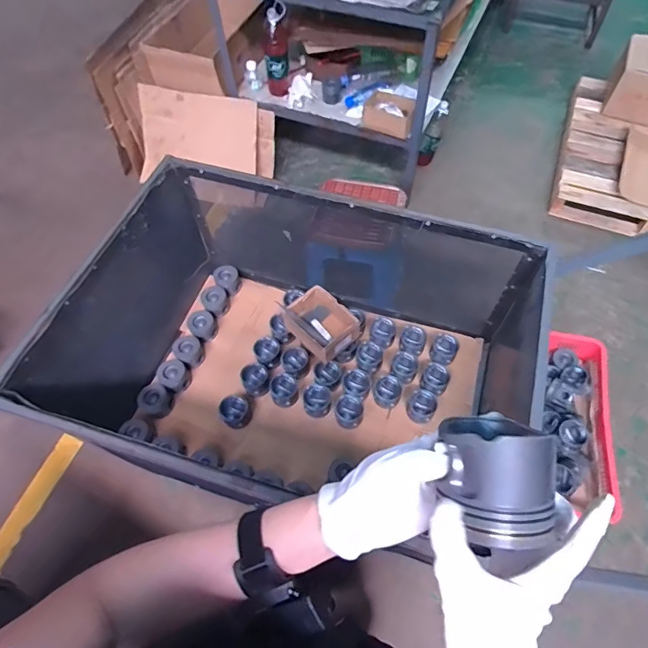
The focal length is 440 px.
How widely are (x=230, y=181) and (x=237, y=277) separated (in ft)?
1.399

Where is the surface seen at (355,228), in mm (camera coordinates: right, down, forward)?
(100, -304, 1403)

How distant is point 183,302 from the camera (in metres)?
1.564

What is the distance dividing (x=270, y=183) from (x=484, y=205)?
54.75 inches

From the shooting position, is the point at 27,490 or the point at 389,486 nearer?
the point at 389,486

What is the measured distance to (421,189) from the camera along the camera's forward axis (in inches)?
91.02

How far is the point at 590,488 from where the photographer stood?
1318 mm

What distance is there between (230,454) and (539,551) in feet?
3.568

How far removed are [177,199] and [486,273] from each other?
1.027 m

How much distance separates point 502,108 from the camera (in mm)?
2307

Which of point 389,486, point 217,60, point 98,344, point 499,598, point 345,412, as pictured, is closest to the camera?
point 499,598

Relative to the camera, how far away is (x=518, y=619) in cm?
29.3

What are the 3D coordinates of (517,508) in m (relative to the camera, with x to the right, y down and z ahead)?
(0.134, 0.128, 0.297)

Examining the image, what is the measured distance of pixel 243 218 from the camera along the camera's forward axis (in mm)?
2012

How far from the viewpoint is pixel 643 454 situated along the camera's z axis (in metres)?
1.476

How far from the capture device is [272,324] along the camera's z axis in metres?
1.478

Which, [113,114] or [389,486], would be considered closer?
[389,486]

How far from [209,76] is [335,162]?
0.681m

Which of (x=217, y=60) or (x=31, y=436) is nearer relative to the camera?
(x=31, y=436)

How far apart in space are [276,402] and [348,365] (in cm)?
25.8

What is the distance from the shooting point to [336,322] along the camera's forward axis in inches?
56.32

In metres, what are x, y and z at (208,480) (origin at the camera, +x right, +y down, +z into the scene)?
(-0.217, 0.295, 0.836)

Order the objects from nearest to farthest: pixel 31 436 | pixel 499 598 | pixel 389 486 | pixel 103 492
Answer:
1. pixel 499 598
2. pixel 389 486
3. pixel 103 492
4. pixel 31 436
